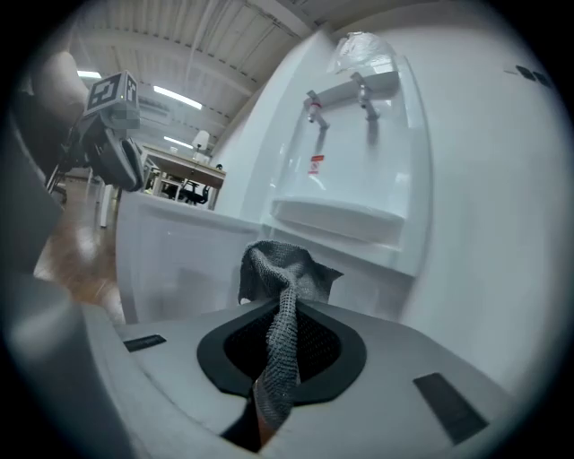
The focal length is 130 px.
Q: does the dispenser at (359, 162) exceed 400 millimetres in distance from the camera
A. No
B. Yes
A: A. No
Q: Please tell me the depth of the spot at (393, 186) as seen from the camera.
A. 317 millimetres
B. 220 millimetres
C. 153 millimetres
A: C. 153 millimetres
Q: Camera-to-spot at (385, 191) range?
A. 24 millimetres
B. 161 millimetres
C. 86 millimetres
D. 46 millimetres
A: B. 161 millimetres
